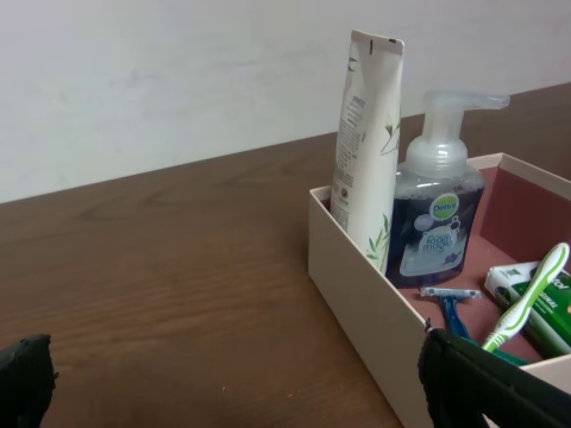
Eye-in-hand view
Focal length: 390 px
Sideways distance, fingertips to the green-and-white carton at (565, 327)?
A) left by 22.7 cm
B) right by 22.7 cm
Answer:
B
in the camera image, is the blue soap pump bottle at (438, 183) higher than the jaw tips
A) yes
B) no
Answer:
A
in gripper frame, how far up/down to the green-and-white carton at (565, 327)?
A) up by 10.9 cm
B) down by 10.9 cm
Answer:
B
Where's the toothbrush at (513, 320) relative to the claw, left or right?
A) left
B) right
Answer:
B
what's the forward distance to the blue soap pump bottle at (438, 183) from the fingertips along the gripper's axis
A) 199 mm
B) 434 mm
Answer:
A
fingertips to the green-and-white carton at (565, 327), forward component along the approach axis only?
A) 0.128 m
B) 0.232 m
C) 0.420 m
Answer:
A
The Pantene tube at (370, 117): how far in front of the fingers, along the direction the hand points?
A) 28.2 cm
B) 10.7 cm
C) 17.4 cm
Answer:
C
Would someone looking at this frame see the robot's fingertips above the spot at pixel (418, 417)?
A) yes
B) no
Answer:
A
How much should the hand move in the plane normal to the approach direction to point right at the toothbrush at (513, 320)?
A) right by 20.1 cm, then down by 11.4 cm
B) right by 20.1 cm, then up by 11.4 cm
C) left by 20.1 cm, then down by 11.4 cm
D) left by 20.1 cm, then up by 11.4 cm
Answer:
A
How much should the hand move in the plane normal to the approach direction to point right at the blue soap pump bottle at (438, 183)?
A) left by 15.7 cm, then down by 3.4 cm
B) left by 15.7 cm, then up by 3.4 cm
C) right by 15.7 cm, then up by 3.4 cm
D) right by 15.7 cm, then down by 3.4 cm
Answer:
D
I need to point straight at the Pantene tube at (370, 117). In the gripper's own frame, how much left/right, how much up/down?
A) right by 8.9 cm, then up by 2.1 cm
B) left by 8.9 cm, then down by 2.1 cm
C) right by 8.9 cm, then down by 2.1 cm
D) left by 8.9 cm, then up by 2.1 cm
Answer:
A
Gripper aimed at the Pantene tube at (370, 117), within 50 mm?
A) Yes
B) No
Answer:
B
